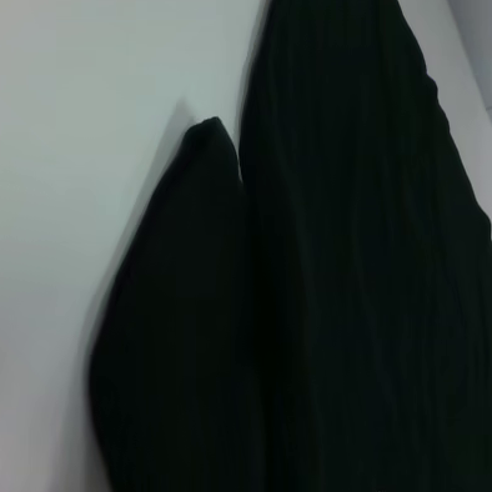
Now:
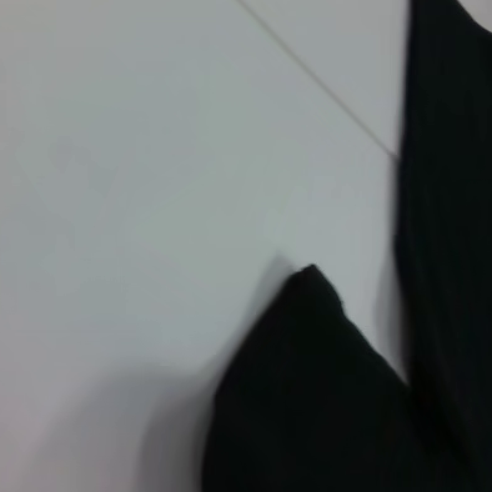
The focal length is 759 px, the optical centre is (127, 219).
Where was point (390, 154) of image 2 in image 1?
out of view
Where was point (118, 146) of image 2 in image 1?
out of view
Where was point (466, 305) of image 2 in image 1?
[306, 158]
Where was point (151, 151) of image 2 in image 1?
out of view
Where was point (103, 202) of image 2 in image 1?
out of view
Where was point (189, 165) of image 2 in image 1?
out of view
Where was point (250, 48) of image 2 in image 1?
out of view
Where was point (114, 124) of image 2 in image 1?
out of view
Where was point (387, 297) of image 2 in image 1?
[236, 119]
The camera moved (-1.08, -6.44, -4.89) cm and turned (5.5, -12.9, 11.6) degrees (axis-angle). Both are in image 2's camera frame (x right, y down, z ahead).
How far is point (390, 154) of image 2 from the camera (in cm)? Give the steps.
Same point in image 1: out of view, so can't triangulate
Depth ≈ 42.8 cm
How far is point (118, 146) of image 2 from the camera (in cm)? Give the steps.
Same point in image 1: out of view, so can't triangulate
Depth ≈ 27.7 cm
